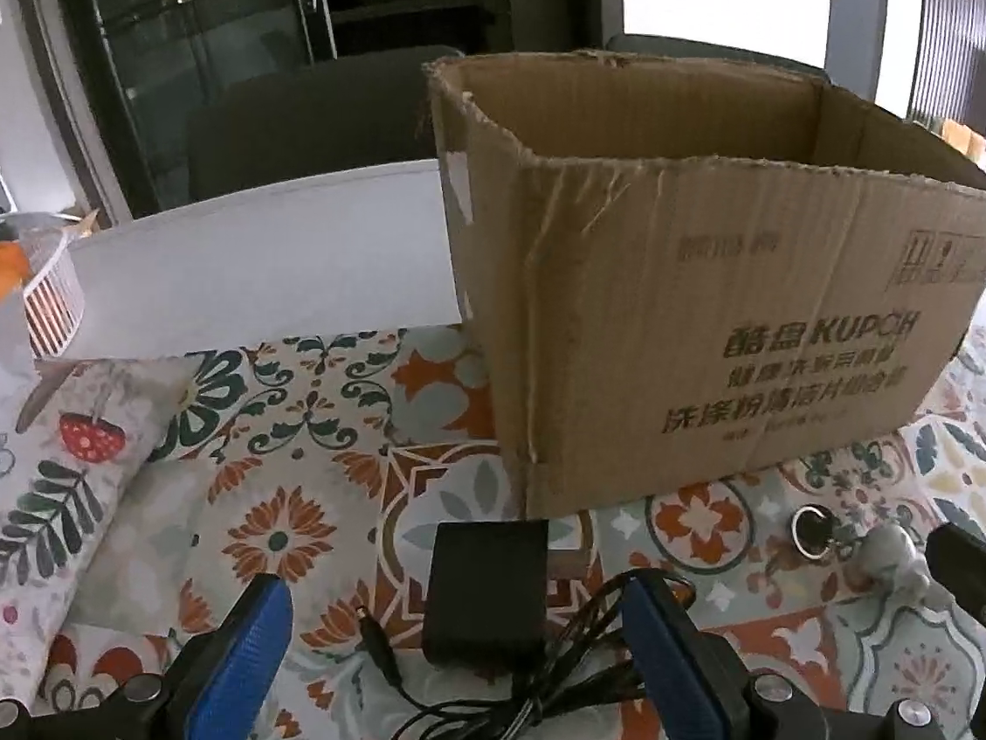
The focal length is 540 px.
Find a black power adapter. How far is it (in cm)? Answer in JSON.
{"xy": [485, 591], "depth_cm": 17.7}
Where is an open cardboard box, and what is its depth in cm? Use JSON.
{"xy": [724, 303], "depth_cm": 13.9}
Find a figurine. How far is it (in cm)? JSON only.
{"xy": [896, 556], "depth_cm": 16.1}
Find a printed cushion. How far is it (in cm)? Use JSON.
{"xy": [36, 494], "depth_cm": 19.5}
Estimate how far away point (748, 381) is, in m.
0.17
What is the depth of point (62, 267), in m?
0.35
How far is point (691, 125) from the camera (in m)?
0.23
